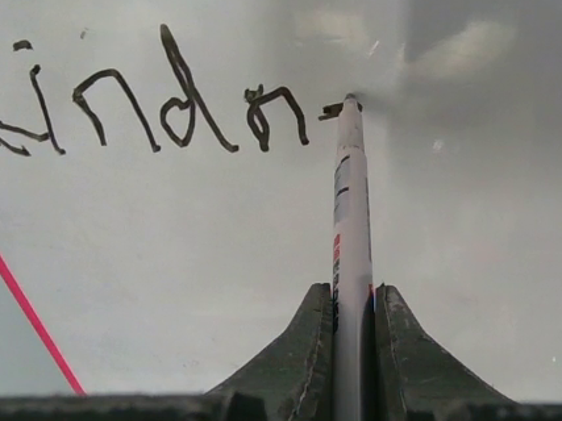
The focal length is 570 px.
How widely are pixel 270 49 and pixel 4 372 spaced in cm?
34.0

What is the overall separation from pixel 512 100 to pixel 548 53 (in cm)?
1.9

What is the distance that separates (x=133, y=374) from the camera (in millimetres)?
325

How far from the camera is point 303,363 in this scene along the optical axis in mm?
92

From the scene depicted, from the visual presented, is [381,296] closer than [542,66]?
Yes

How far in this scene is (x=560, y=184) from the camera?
0.197m

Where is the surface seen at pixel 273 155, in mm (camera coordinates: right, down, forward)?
(-2, -20, 216)

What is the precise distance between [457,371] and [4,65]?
198 mm

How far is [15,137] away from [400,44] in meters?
0.155

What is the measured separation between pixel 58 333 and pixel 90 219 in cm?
9.0

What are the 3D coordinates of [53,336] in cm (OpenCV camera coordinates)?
(-11.9, 6.7, 31.7)

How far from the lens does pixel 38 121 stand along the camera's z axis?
0.756 ft

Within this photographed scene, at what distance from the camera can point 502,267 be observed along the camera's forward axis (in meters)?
0.226

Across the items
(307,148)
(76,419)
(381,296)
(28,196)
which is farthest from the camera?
(28,196)

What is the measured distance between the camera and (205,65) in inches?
7.87

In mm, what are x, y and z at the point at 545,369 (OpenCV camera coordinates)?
(128, 77, 256)

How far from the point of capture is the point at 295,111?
0.203 meters

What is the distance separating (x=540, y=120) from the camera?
18.4 cm

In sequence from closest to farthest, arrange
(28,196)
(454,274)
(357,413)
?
(357,413)
(454,274)
(28,196)

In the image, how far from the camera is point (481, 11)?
0.168m

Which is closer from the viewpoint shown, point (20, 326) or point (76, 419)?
point (76, 419)

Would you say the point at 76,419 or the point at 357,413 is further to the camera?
the point at 357,413

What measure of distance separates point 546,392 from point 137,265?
0.208 meters
